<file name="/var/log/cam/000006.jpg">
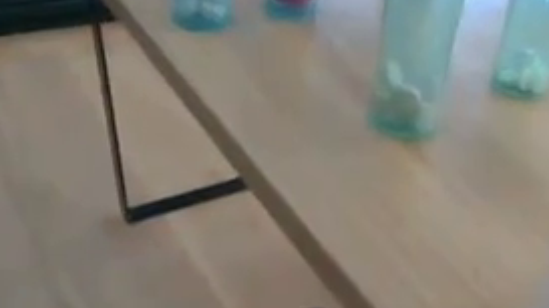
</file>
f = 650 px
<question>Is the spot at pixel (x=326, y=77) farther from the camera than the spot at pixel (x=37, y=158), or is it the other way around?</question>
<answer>The spot at pixel (x=37, y=158)</answer>
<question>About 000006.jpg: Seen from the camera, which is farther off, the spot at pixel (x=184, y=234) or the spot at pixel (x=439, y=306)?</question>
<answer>The spot at pixel (x=184, y=234)</answer>
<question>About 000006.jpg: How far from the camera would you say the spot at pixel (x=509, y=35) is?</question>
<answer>Approximately 9 inches</answer>
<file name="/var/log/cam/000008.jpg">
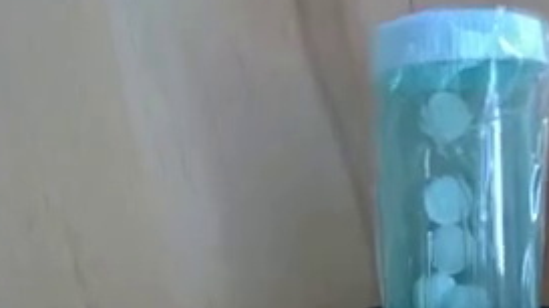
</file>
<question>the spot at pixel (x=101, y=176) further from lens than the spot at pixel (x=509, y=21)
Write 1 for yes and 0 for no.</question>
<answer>1</answer>
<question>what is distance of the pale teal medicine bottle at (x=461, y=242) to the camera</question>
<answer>Approximately 4 inches</answer>
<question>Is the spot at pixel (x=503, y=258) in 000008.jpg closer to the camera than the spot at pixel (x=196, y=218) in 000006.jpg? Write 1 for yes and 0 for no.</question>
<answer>1</answer>
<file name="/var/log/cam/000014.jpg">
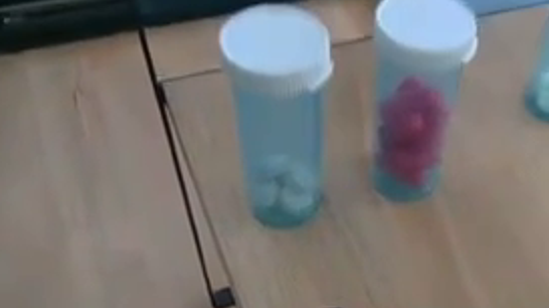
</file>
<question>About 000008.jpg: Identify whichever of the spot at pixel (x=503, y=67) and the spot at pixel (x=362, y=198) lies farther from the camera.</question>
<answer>The spot at pixel (x=362, y=198)</answer>
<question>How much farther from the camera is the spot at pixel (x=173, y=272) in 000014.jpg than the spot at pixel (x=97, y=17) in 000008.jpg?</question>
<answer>9 inches</answer>
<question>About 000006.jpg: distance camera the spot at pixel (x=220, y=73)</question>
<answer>Approximately 10 inches</answer>
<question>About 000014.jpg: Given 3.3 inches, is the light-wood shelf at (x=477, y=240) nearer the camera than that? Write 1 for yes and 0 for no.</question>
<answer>0</answer>
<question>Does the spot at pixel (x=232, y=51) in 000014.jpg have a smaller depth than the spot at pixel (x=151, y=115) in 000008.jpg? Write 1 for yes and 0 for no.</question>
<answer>0</answer>
